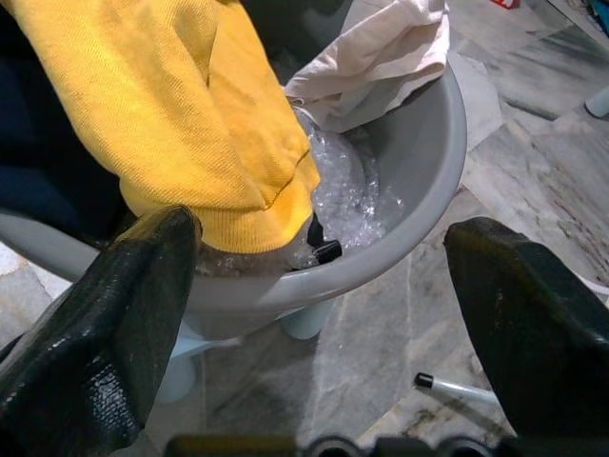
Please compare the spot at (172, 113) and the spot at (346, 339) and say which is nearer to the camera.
spot at (172, 113)
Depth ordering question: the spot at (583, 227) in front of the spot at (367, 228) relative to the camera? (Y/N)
N
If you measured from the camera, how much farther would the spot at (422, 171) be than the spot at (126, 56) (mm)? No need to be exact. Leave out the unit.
130
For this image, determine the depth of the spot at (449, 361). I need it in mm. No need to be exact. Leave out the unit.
824
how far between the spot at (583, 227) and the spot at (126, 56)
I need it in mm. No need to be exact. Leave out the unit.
1305
